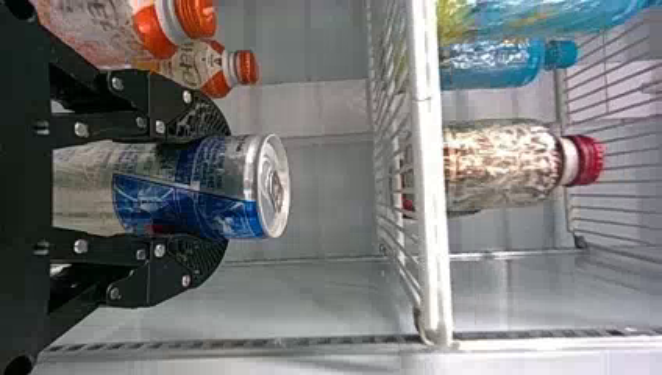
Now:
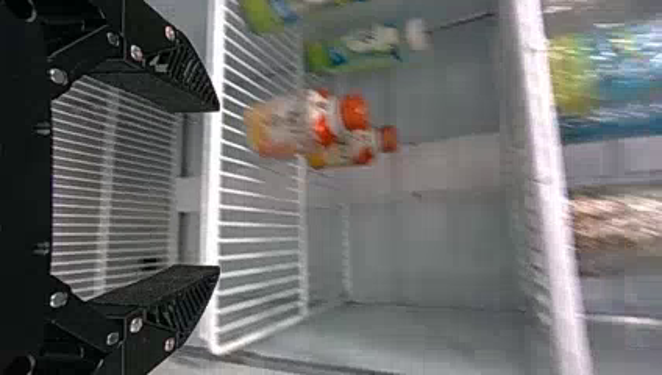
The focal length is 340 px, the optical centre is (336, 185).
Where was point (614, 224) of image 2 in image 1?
[477, 158]
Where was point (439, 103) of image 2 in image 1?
[306, 40]
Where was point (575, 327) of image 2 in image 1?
[444, 265]
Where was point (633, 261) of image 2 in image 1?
[488, 196]
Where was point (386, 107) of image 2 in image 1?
[246, 36]
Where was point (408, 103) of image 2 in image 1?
[272, 36]
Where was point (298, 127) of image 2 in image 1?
[108, 17]
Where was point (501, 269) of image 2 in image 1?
[360, 218]
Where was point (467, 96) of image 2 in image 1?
[336, 35]
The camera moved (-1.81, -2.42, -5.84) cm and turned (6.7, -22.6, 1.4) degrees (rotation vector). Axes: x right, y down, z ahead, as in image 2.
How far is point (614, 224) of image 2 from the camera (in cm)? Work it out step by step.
In image 1: (477, 158)
Lens distortion: small
Corrected for the turn = (477, 158) rotated by (-6.7, 22.6, -1.4) degrees = (676, 190)
Parallax in x = 676 − 614 = 62 px
Pixels from centre = 676 − 336 = 340 px
Depth = (focal length × move right − pixels from centre × move ahead) / parallax = (340 × (-1.81) − 340 × (-5.84)) / 62 = (-615.4 − (-1985.6)) / 62 = 1370.2 / 62 = 22.1 cm
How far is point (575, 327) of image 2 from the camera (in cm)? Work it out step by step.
In image 1: (444, 265)
Lens distortion: small
Corrected for the turn = (444, 265) rotated by (-6.7, 22.6, -1.4) degrees = (636, 330)
Parallax in x = 636 − 575 = 61 px
Pixels from centre = 636 − 336 = 300 px
Depth = (focal length × move right − pixels from centre × move ahead) / parallax = (340 × (-1.81) − 300 × (-5.84)) / 61 = (-615.4 − (-1752)) / 61 = 1136.6 / 61 = 18.6 cm
